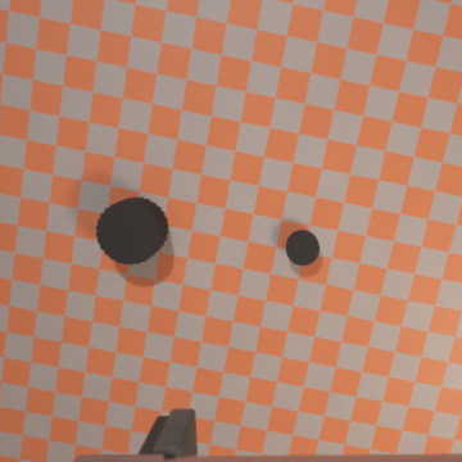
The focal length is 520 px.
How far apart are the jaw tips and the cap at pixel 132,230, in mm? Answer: Something like 275 millimetres.
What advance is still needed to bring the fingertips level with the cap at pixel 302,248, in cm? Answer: Roughly 25.5 centimetres.
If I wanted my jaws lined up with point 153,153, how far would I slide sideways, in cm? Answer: Estimate: 12.3 centimetres left.
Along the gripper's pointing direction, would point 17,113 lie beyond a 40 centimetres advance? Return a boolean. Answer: false
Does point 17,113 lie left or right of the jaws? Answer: Left!
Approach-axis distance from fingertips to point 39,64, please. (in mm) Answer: Approximately 262 millimetres.
